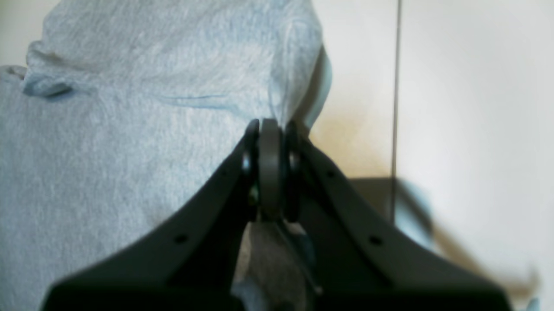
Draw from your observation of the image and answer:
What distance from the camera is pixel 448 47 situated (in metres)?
0.103

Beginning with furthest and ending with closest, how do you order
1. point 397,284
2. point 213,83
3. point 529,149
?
point 213,83 → point 529,149 → point 397,284

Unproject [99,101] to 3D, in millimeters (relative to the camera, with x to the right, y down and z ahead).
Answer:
(-129, -39, 170)

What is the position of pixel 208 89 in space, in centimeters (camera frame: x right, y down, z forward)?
(-4.0, -3.9, 13.7)

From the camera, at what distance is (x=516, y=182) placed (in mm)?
91

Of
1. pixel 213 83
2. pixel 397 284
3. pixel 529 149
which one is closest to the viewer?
pixel 397 284

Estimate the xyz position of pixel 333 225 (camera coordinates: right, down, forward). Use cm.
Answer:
(1.6, 2.0, 6.8)

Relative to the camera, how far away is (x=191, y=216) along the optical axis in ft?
0.212

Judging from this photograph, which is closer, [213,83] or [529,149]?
[529,149]

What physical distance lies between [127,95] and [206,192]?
0.127 meters

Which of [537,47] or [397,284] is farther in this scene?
[537,47]

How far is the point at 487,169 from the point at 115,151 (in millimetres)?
209

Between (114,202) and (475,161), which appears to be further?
(114,202)

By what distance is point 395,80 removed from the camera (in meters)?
0.111

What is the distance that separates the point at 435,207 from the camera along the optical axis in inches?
3.95

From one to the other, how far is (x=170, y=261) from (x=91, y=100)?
18.0 cm

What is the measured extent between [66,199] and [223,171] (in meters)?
0.176

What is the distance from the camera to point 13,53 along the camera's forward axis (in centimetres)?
26.7

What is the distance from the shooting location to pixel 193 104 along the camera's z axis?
14.3 centimetres

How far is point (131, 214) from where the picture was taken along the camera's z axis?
15.8 centimetres

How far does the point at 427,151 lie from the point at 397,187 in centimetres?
2.0

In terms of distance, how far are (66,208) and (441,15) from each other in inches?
10.67

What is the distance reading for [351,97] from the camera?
11.8 centimetres
